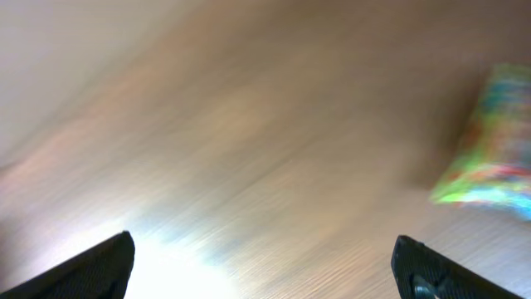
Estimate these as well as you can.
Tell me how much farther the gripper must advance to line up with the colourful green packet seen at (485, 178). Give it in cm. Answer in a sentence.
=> Counting only the direction the gripper points, the colourful green packet seen at (485, 178) is ahead of the jaw tips by 13.5 cm.
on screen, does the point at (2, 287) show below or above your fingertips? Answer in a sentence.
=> In the photo, the point at (2, 287) is below the fingertips.
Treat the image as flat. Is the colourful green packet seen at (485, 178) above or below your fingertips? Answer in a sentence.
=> The colourful green packet seen at (485, 178) appears above the fingertips in the image.
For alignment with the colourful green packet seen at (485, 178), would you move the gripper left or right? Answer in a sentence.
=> The colourful green packet seen at (485, 178) is positioned to the gripper's right.
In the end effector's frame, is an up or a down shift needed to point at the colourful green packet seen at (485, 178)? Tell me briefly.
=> Go down.
